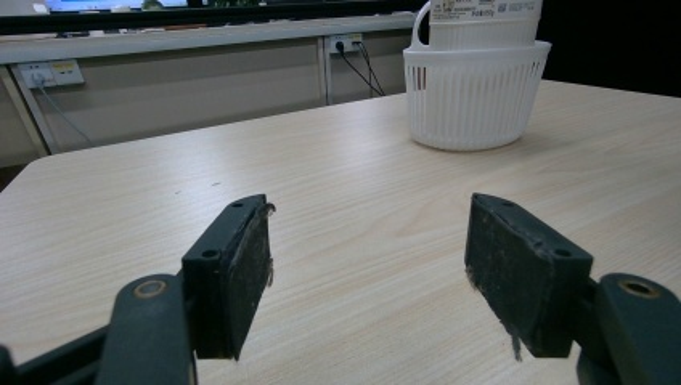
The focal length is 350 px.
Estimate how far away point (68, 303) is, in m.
0.19
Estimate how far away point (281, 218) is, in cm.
25.9
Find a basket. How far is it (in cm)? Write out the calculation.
Position in the image: (477, 97)
Endpoints: (407, 83), (534, 101)
Size in the image = √((534 - 407)² + (101 - 83)²) = 128 px
Actual size ≈ 12.7 cm
Depth = focal length × actual size / size in the image = 350 × 12.7 / 128 = 34.7 cm
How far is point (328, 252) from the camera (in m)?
0.22
